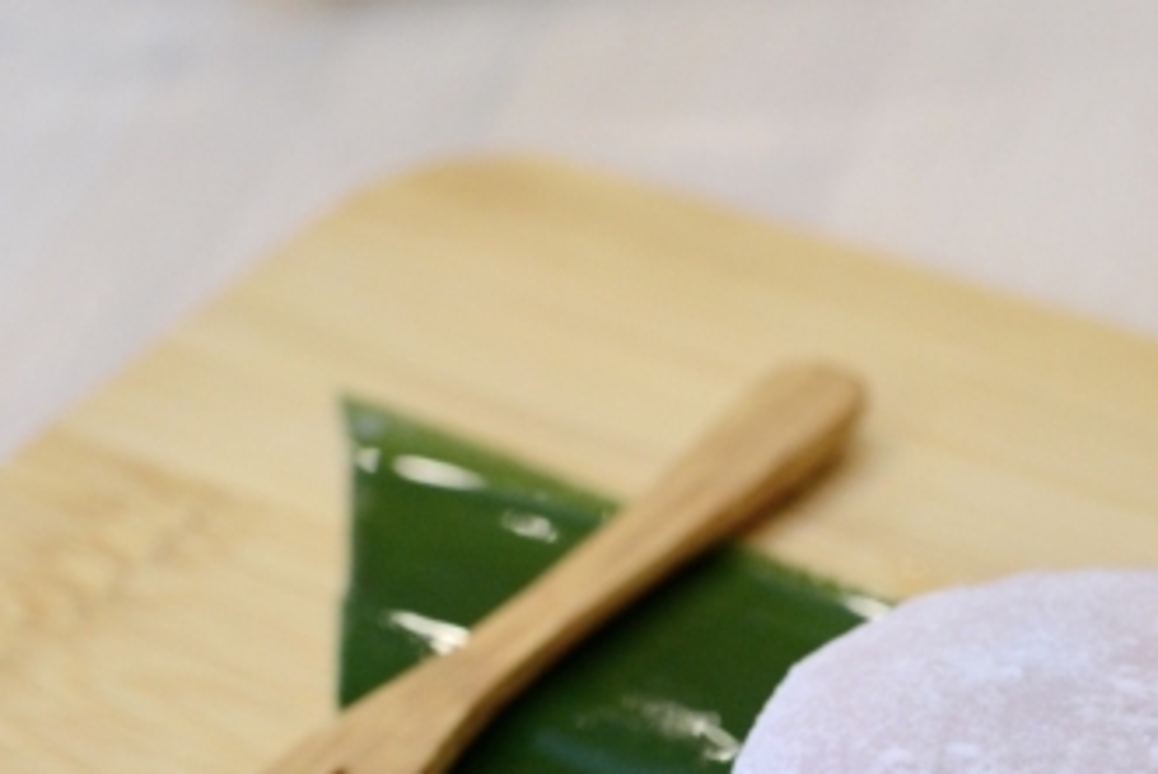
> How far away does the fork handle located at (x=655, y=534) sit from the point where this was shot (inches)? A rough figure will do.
12
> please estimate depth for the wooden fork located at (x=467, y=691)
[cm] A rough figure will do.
30
